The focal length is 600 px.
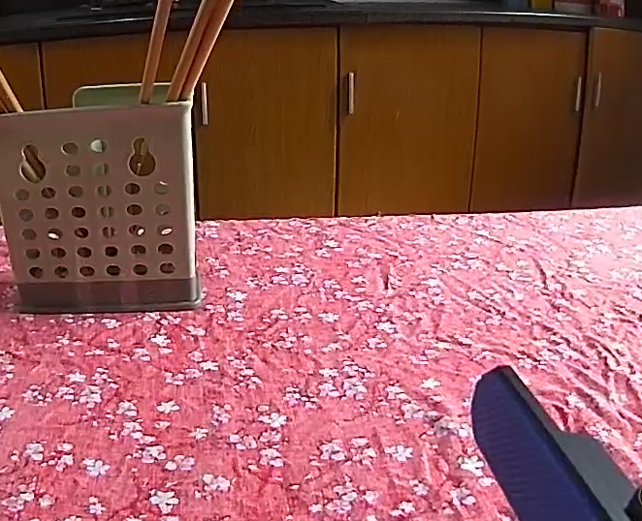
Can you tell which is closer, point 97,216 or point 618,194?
point 97,216

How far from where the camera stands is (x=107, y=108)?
32.8cm

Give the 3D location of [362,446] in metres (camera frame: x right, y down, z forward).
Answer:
(0.022, 0.093, 0.290)

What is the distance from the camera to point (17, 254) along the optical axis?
363 mm

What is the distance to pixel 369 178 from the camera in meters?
1.661

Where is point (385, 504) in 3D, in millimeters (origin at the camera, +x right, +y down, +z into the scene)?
(32, 111, 257)

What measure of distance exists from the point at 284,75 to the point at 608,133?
1.090 meters

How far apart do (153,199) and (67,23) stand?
3.924ft

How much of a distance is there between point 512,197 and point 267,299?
60.44 inches

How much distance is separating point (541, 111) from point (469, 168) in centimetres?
28.9

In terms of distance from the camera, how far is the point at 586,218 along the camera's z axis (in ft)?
1.925

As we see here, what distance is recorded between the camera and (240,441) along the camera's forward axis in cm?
28.9

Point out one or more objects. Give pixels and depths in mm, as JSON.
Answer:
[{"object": "red floral cloth", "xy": [421, 352], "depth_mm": 367}, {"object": "beige perforated utensil holder", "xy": [98, 207], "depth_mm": 357}]

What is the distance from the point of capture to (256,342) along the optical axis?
371 millimetres

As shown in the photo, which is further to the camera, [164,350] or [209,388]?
[164,350]

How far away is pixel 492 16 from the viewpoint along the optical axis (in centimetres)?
153.2

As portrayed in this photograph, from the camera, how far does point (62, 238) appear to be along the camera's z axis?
1.192 feet

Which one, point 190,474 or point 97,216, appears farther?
point 97,216
